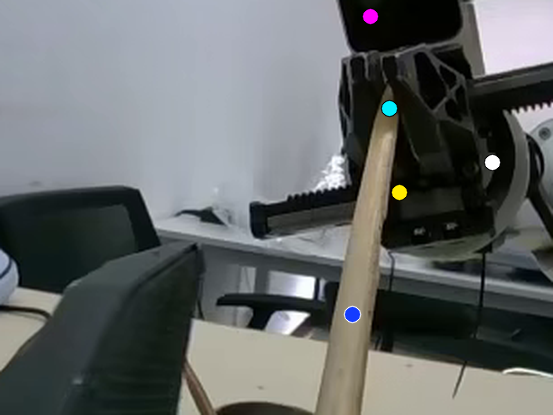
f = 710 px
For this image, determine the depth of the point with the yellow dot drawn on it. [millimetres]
Roughly 226 mm from the viewpoint.
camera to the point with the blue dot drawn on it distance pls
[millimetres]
Close to 112 mm.
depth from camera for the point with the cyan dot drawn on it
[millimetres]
The depth is 206 mm.
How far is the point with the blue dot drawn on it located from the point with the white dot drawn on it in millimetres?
I get 155 mm.
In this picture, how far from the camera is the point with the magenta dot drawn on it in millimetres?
Roughly 260 mm.
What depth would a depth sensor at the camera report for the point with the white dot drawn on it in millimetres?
Roughly 248 mm.
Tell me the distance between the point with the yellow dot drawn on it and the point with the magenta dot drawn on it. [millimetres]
I get 74 mm.
